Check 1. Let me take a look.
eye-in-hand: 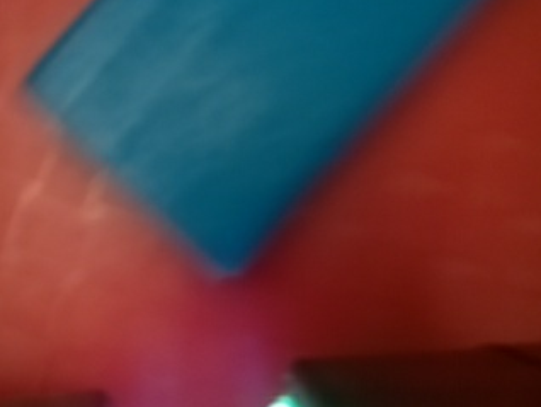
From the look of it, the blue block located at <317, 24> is 7.8 cm from the camera.
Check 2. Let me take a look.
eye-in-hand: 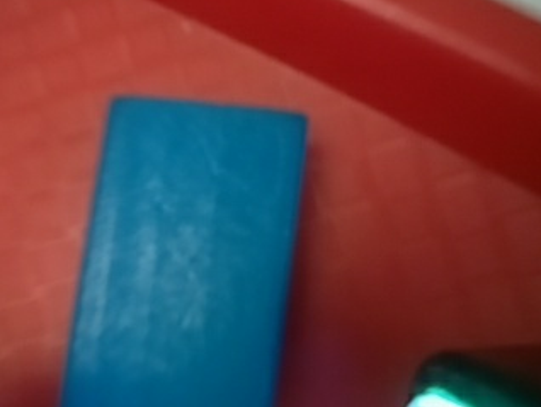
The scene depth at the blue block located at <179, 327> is 8.6 cm.
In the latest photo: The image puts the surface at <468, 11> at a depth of 9.0 cm.
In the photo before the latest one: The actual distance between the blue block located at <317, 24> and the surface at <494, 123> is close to 2.9 cm.
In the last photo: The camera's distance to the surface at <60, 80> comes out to 10.3 cm.
